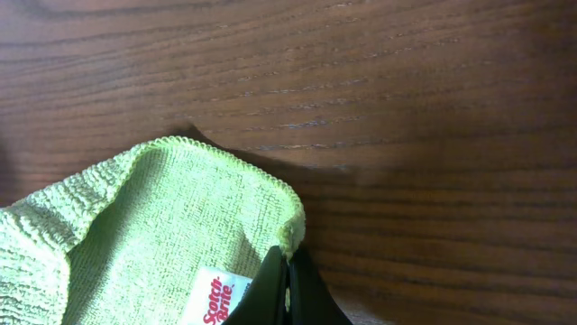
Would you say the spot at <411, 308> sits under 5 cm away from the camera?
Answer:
Nope.
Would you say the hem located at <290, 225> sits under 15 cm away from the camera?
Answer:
Yep.
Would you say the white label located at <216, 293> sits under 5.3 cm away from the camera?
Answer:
Nope.
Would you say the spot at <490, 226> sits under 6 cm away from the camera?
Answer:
Nope.
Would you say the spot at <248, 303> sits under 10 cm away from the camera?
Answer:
Yep.
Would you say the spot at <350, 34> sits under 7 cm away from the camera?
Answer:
Nope.
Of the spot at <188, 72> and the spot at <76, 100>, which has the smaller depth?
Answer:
The spot at <188, 72>.
